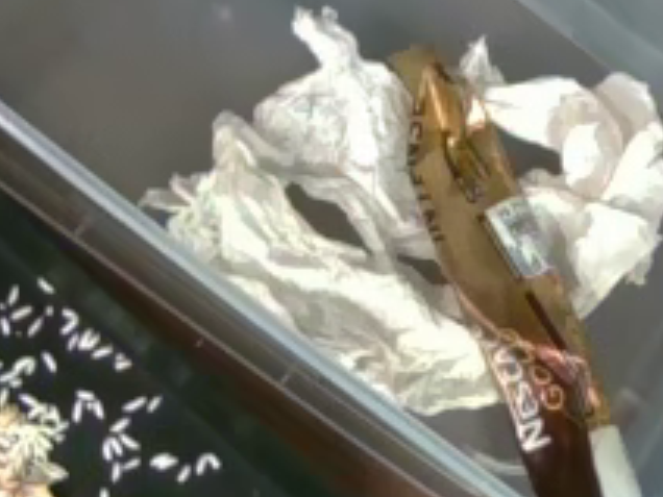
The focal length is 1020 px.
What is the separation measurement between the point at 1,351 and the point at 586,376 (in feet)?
0.618

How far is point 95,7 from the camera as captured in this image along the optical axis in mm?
381

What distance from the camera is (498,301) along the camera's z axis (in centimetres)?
33.3

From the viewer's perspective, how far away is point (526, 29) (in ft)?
1.285

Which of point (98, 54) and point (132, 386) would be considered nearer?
point (132, 386)

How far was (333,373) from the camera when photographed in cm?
27.1

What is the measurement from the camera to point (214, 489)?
1.143 feet

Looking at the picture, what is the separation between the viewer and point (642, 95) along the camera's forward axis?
0.365 metres

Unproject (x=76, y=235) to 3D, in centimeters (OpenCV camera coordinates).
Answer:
(-8.4, -0.5, 36.3)

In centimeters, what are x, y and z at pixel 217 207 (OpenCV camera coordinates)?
(-3.6, -1.4, 34.6)

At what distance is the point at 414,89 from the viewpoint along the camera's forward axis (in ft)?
1.153

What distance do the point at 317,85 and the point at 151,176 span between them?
0.065 meters

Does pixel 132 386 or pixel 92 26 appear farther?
pixel 92 26

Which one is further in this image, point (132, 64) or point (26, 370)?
point (132, 64)

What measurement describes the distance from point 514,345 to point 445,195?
0.186 feet

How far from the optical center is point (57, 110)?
0.372 meters

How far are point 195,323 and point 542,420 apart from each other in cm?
12.2

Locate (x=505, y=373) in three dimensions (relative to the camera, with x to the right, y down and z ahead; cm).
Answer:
(5.8, 4.1, 33.3)

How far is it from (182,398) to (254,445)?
28 mm

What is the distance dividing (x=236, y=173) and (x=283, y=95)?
0.130 feet

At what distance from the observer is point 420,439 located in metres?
0.264
